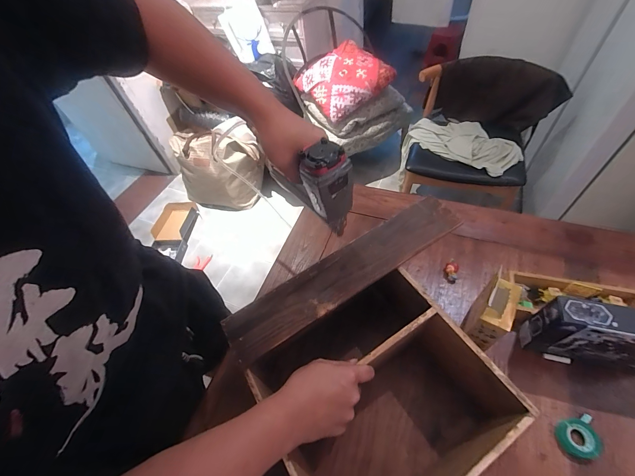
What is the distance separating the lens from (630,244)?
639mm

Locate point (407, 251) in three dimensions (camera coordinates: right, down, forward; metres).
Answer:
(0.151, 0.022, 0.481)

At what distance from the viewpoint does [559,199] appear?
4.962 feet

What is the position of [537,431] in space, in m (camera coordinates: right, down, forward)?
(0.361, 0.317, 0.469)

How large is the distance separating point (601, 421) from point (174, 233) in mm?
1909

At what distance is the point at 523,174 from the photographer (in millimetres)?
1176

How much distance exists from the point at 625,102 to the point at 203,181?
2071mm

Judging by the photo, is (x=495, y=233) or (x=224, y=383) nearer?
(x=224, y=383)

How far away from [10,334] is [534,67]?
1.659 meters

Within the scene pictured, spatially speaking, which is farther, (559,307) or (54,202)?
(559,307)

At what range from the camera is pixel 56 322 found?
10.29 inches

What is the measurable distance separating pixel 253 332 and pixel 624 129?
1679mm

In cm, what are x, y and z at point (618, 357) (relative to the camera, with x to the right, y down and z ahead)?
(49.8, 19.7, 47.3)

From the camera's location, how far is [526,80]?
3.942 ft

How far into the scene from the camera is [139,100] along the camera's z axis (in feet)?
5.880

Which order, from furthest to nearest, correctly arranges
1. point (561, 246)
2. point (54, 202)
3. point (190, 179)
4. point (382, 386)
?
1. point (190, 179)
2. point (561, 246)
3. point (382, 386)
4. point (54, 202)

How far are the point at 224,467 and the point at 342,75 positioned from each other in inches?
64.83

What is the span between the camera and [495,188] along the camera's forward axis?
123.6cm

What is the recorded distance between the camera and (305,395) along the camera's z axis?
0.341 meters

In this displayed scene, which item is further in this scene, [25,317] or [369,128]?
[369,128]

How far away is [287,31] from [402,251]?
5.896 feet

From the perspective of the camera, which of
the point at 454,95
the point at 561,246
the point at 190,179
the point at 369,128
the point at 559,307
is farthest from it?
the point at 190,179

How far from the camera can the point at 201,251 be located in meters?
1.693
